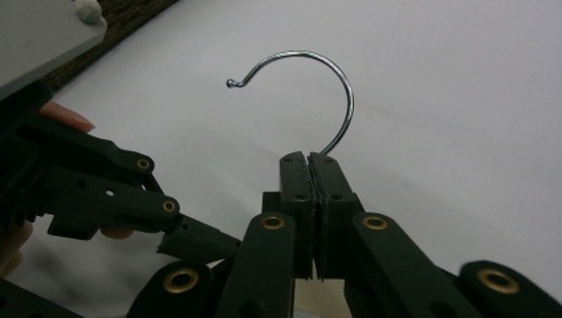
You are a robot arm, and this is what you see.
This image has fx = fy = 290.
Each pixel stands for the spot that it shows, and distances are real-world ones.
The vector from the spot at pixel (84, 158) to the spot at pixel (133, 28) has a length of nineteen centimetres.
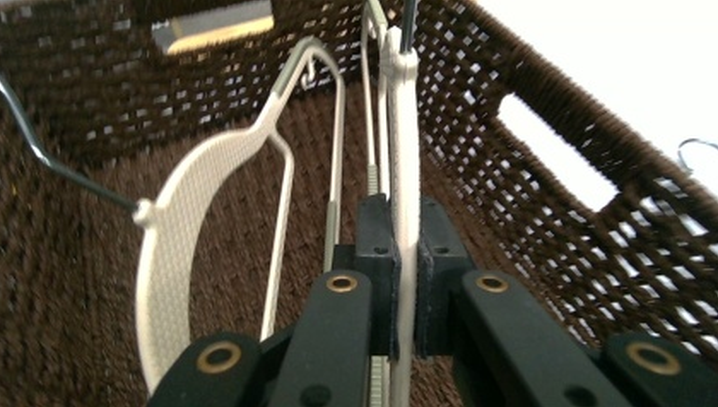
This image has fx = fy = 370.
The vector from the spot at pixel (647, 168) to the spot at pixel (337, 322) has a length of sixteen centimetres.
